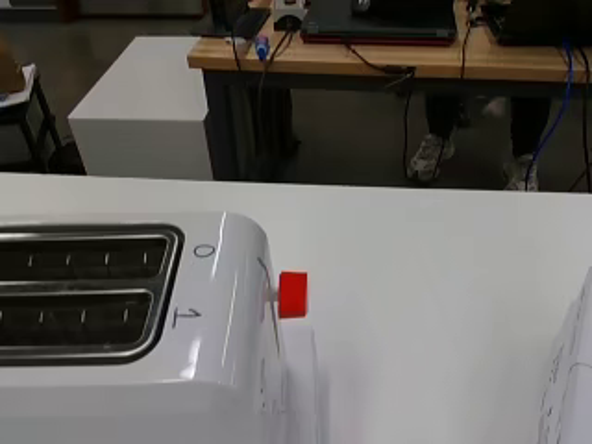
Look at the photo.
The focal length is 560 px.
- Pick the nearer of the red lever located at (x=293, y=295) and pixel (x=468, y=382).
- the red lever located at (x=293, y=295)
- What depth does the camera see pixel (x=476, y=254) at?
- 63.1 cm
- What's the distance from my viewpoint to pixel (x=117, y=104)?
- 159.6 cm
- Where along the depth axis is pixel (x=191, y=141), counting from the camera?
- 156.2 cm
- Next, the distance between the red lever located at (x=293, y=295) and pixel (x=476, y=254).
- 36.2 cm
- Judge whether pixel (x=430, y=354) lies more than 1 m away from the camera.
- no
